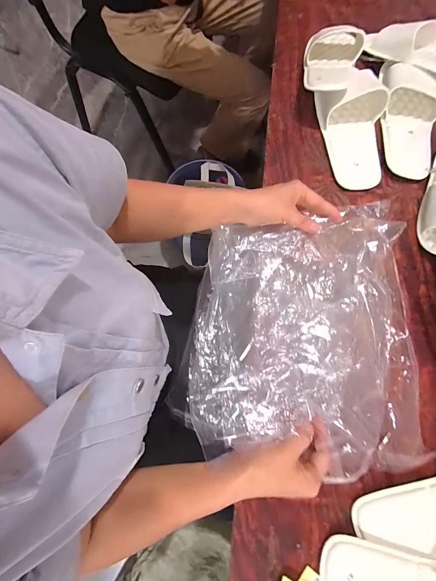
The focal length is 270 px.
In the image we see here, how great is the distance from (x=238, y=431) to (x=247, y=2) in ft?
4.044

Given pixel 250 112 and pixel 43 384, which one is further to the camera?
pixel 250 112

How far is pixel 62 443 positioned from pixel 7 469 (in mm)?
67

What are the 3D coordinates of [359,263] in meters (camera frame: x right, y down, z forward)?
(0.211, -0.040, 0.413)

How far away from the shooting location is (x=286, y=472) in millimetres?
318

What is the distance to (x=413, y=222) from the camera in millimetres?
497

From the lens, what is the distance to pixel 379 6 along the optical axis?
59.2 centimetres

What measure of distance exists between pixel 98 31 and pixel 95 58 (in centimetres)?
6.9

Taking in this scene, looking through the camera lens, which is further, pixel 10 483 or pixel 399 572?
pixel 399 572

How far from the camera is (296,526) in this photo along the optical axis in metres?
0.377

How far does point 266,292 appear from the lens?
1.474 ft

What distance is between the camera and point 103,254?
250mm

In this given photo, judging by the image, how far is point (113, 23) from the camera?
2.571 feet

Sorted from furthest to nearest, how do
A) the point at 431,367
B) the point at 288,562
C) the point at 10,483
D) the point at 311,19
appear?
1. the point at 311,19
2. the point at 431,367
3. the point at 288,562
4. the point at 10,483

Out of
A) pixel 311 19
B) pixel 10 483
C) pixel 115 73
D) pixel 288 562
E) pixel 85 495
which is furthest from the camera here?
pixel 115 73

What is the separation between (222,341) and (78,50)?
1.135m

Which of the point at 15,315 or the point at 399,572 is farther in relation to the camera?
the point at 399,572

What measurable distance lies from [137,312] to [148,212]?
196 millimetres

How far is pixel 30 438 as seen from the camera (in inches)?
6.04

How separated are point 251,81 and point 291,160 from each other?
19.64 inches

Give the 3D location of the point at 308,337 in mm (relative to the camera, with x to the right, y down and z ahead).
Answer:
(141, 75, 429)

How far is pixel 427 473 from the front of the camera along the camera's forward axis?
0.377 meters

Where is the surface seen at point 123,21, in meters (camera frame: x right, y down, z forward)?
(-0.262, -0.743, 0.772)
